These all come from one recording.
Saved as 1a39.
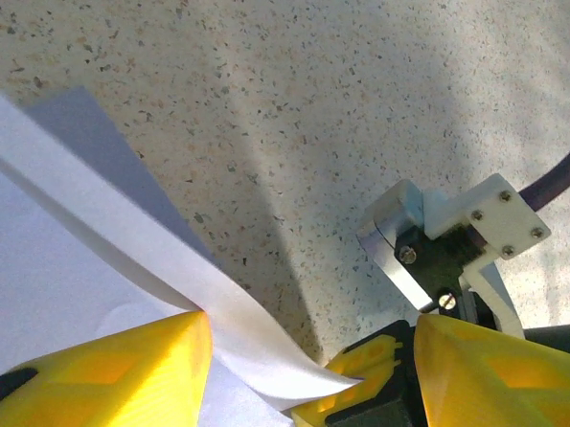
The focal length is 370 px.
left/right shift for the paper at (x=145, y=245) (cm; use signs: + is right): -6.2
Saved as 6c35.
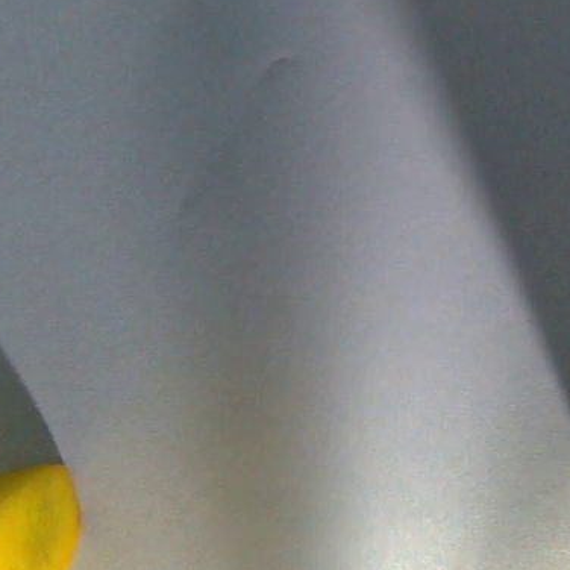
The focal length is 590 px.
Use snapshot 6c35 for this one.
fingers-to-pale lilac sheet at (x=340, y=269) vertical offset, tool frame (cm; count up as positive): 3.6
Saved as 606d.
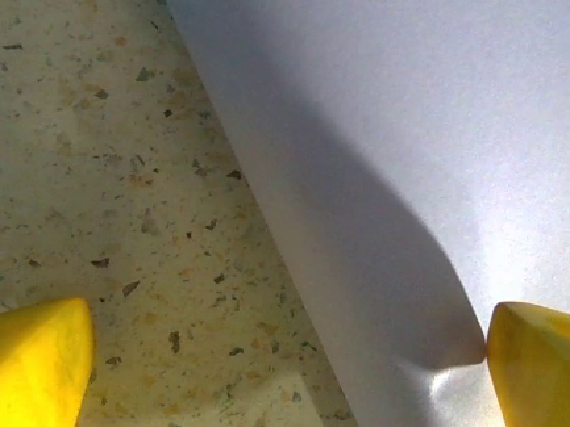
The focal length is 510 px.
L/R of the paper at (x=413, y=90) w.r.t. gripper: right
